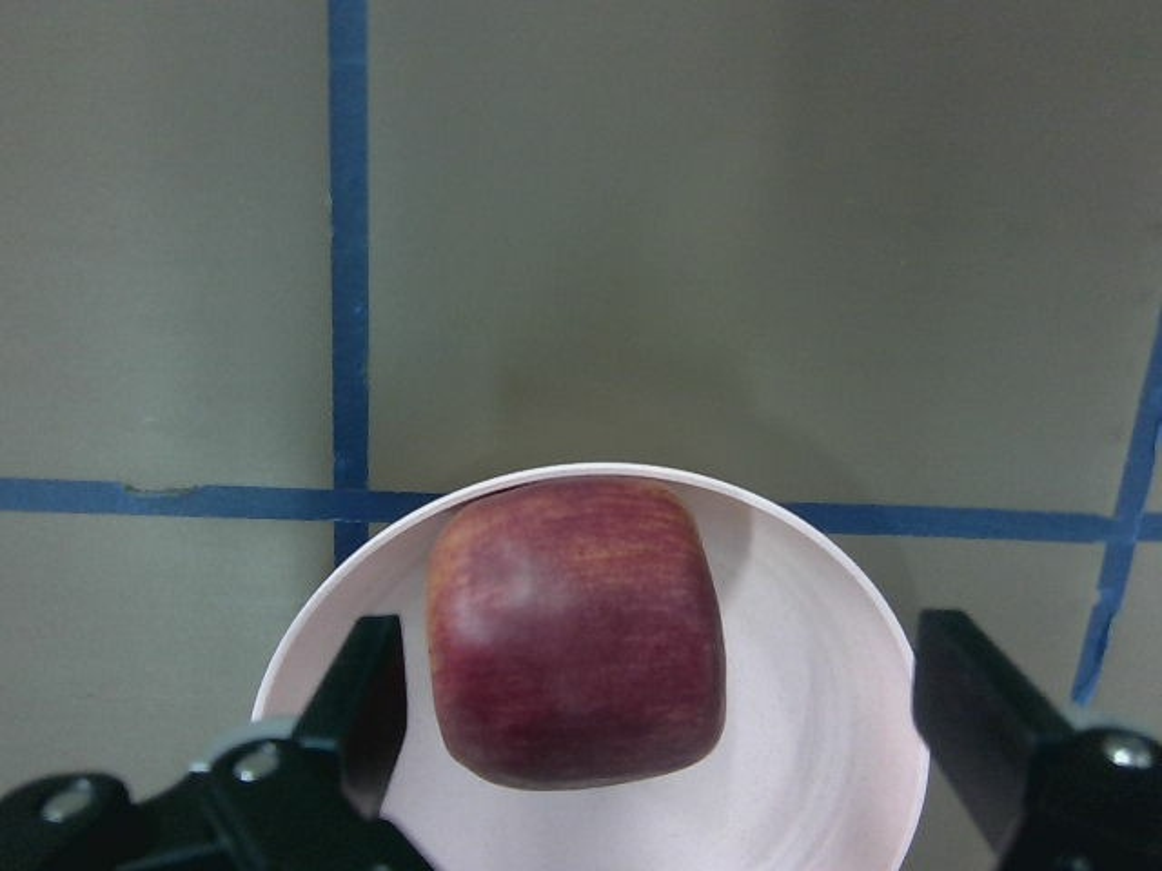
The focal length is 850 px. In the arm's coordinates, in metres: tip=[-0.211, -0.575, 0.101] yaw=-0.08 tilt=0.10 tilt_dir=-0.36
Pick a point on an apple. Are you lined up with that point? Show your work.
Apple: at (578, 654)
Going straight down, the gripper lands at: (641, 588)
Gap right in the picture ≈ -0.014 m
Gap up in the picture ≈ -0.012 m
Picture right, in the arm's axes = (cos(yaw), sin(yaw)) = (cos(-0.08), sin(-0.08)) = (0.997, -0.080)
Picture up, in the arm's axes = (-sin(yaw), cos(yaw)) = (0.080, 0.997)
Move = gap right * picture right + gap up * picture up = -0.014 * (0.997, -0.080) + (-0.012) * (0.080, 0.997) = (-0.015, -0.011) m
New position = tip + move = (-0.211, -0.575) + (-0.015, -0.011) = (-0.226, -0.586) m
Distance to move = sqrt((-0.015)^2 + (-0.011)^2) = 0.019 m
Lined up (within 0.02 m)? 0.019 < 0.02, so yes
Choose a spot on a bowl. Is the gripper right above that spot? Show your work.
Bowl: at (812, 779)
Going straight down, the gripper lands at: (641, 588)
Gap right in the picture ≈ 0.063 m
Gap up in the picture ≈ -0.098 m
Picture right, in the arm's axes = (cos(yaw), sin(yaw)) = (cos(-0.08), sin(-0.08)) = (0.997, -0.080)
Picture up, in the arm's axes = (-sin(yaw), cos(yaw)) = (0.080, 0.997)
Move = gap right * picture right + gap up * picture up = 0.063 * (0.997, -0.080) + (-0.098) * (0.080, 0.997) = (0.055, -0.103) m
New position = tip + move = (-0.211, -0.575) + (0.055, -0.103) = (-0.156, -0.678) m
Distance to move = sqrt(0.055^2 + (-0.103)^2) = 0.117 m
Lined up (within 0.02 m)? 0.117 >= 0.02, so no
